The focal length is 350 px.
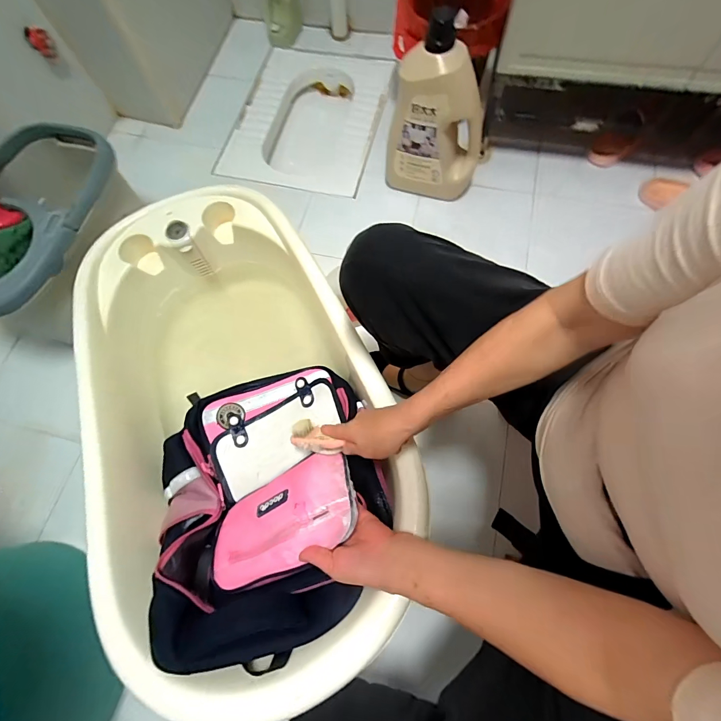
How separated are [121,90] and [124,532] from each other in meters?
1.141

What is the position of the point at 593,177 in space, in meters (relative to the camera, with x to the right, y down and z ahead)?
(0.631, -0.495, 0.943)

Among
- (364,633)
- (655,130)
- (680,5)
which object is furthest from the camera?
(655,130)

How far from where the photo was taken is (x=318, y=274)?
2.006ft

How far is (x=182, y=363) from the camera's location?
754mm

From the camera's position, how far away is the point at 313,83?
1.156m

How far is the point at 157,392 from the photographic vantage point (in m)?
0.701

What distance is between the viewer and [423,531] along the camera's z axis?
43.3 centimetres

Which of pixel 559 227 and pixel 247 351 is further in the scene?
pixel 559 227

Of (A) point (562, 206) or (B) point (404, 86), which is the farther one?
(A) point (562, 206)

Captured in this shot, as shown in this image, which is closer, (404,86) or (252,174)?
(404,86)

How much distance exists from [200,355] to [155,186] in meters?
0.718

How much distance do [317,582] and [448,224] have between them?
91.0 cm

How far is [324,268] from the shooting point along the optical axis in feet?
2.951

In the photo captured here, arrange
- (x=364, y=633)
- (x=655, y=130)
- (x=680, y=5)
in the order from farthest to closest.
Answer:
1. (x=655, y=130)
2. (x=680, y=5)
3. (x=364, y=633)

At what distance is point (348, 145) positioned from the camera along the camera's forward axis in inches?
42.37

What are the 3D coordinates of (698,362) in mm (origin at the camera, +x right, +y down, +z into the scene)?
(181, 1, 187)

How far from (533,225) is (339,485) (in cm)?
91.1

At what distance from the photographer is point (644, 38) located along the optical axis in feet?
2.144

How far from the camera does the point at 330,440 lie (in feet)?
1.582

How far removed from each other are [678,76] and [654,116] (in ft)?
0.394

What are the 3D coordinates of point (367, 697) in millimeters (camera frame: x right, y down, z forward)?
(9, 415, 429)

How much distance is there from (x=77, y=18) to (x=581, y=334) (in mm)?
1256
